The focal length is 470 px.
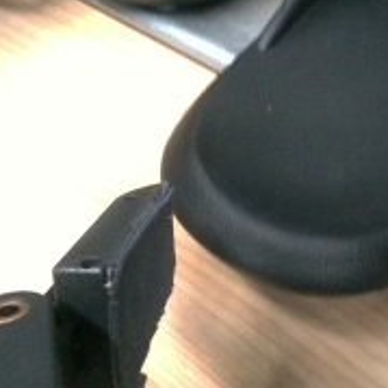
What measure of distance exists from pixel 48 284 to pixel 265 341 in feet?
0.221

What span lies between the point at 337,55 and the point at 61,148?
108mm

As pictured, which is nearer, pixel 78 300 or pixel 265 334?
pixel 78 300

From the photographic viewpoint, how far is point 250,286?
0.474ft

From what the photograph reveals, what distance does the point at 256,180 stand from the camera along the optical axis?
5.53 inches

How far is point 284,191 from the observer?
0.445 ft

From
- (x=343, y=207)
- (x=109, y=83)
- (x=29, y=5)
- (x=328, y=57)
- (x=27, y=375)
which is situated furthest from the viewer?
(x=29, y=5)

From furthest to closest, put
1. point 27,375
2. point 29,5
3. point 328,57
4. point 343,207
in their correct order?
point 29,5 > point 328,57 > point 343,207 > point 27,375

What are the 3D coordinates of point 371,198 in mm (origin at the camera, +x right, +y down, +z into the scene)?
(47, 1, 119)

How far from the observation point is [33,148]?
0.183 metres

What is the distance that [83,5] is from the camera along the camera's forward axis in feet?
0.775

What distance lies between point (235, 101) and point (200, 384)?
0.304 ft

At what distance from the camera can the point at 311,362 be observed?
0.129 meters

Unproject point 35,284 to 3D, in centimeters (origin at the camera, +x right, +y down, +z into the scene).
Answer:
(-4.7, 2.7, 15.0)

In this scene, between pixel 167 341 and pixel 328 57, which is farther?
pixel 328 57

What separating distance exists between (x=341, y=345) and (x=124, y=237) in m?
0.084

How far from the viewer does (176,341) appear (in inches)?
5.36

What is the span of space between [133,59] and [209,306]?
11.9 centimetres

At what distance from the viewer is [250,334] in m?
0.136

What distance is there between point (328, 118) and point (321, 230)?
0.049 m

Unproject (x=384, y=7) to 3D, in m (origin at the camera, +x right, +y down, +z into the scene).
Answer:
(0.078, -0.077, 0.184)

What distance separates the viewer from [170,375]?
13.0cm

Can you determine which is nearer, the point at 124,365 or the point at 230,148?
the point at 124,365
